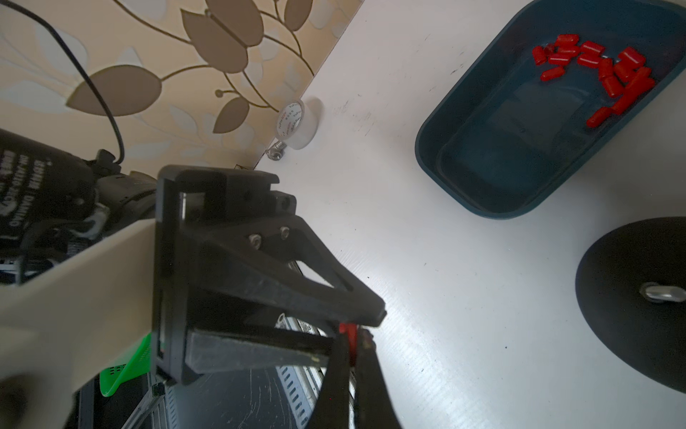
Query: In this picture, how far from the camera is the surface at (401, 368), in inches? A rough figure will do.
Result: 13in
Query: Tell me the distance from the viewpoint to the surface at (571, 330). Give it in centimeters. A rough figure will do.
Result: 25cm
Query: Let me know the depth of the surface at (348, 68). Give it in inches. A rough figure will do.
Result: 21in
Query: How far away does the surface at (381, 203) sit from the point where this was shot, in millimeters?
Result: 414mm
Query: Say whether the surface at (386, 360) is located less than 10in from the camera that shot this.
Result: no
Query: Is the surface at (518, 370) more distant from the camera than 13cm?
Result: yes
